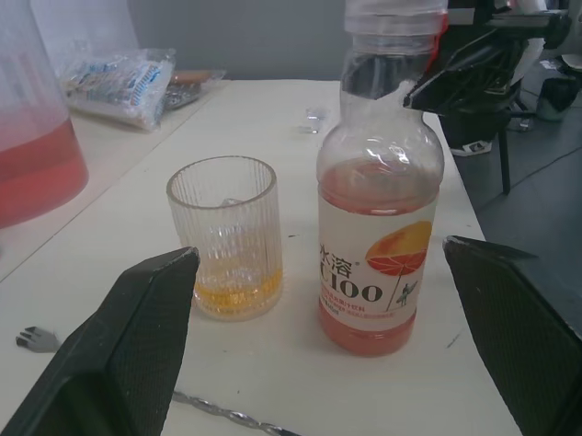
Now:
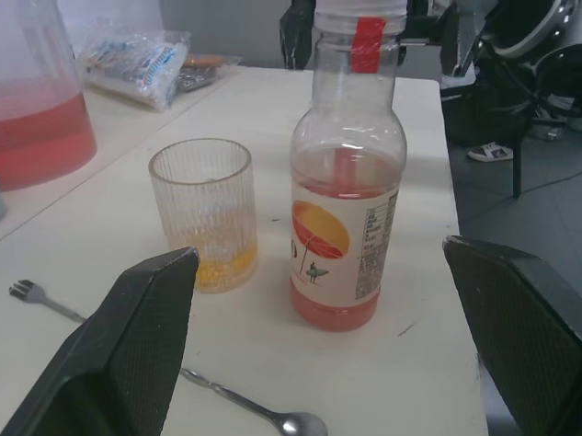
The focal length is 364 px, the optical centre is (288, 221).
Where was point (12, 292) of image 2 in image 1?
[19, 341]
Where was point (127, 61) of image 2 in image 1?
[110, 82]
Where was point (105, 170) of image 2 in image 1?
[100, 198]
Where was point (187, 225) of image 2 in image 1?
[207, 253]
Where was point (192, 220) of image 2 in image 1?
[213, 247]
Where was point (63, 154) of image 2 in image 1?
[55, 185]
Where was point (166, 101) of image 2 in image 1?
[155, 121]
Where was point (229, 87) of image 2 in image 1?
[216, 102]
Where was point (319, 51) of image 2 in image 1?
[348, 59]
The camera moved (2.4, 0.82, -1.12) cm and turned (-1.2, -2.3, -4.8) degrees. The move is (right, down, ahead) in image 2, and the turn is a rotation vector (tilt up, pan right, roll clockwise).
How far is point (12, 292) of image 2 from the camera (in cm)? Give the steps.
In image 1: (19, 341)
Lens distortion: small
Without the rotation = (19, 341) rotated by (1.2, 2.3, 4.8) degrees = (34, 308)
Shift in x = 34 - 12 = 22 px
Pixels from centre = 34 - 288 = -254 px
Depth = (focal length · move right - pixels from centre · move ahead) / shift = (364 · 2.4 - (-254) · (-1.12)) / 22 = (873.6 - 284.48) / 22 = 589.12 / 22 = 26.8 cm
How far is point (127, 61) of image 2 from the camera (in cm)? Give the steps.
In image 1: (110, 82)
Lens distortion: small
Without the rotation = (110, 82) rotated by (1.2, 2.3, 4.8) degrees = (139, 62)
Shift in x = 139 - 127 = 12 px
Pixels from centre = 139 - 288 = -149 px
Depth = (focal length · move right - pixels from centre · move ahead) / shift = (364 · 2.4 - (-149) · (-1.12)) / 12 = (873.6 - 166.88) / 12 = 706.72 / 12 = 58.9 cm
